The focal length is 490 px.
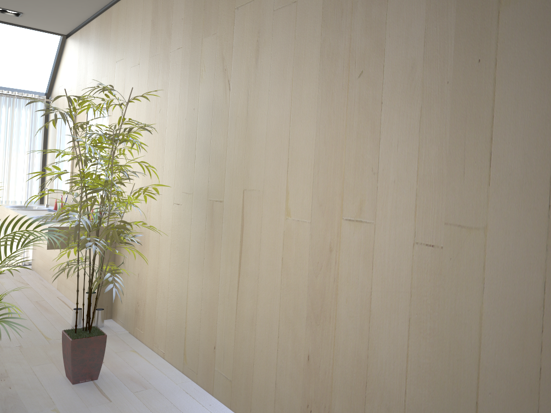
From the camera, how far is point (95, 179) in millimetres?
2595

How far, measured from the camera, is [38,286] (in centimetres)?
505

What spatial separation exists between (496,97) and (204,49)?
194 cm

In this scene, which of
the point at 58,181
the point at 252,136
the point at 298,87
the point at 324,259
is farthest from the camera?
the point at 58,181

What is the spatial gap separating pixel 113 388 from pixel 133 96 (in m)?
2.18

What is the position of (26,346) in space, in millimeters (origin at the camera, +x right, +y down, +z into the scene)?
(-1693, 952, 3353)

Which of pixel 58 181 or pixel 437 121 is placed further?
pixel 58 181

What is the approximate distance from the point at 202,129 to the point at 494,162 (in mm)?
1868

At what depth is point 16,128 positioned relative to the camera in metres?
5.75

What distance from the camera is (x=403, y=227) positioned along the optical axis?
1765mm

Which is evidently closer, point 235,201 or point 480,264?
point 480,264

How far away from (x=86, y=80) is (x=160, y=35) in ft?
5.72

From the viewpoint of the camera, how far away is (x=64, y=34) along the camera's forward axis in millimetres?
5434

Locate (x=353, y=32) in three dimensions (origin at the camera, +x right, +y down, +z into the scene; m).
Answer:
(0.32, -0.72, 1.96)

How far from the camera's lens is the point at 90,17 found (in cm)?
474

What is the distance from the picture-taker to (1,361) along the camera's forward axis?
10.1 ft

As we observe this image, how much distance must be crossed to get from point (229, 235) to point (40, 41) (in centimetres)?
1481

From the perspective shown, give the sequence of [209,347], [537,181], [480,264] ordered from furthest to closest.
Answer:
[209,347], [480,264], [537,181]

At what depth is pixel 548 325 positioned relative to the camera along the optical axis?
4.52 ft

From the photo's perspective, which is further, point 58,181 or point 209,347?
point 58,181

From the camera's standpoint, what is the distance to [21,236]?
249 centimetres

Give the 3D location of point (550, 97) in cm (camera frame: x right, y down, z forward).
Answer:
(78, -31, 137)

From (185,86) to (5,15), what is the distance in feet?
9.80
